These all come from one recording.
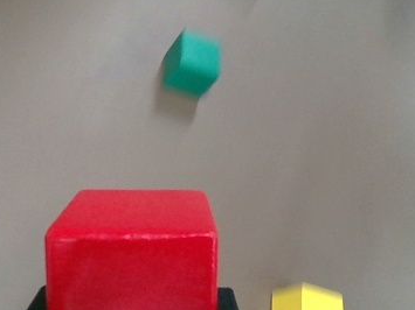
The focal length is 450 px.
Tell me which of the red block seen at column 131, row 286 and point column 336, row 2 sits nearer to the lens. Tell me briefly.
the red block seen at column 131, row 286
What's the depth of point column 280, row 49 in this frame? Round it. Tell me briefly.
Roughly 66 centimeters from the viewpoint.
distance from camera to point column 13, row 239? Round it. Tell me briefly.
It's roughly 37 centimeters from the lens.
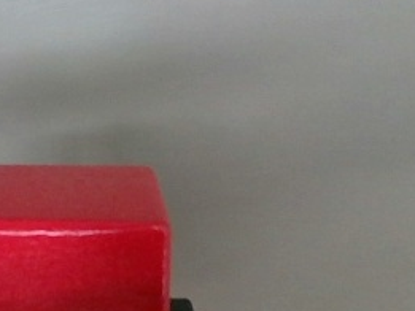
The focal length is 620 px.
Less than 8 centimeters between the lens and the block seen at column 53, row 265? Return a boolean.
false
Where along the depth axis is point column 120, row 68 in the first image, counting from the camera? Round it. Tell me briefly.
Point column 120, row 68 in the first image sits about 50 centimeters away.
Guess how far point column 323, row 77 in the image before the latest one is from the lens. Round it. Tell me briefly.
Maybe 69 centimeters.
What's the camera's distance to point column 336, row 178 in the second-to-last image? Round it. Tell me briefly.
60 centimeters, roughly.
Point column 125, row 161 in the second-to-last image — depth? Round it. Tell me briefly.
Approximately 45 centimeters.
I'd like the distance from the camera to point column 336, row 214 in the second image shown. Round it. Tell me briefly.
About 34 centimeters from the camera.
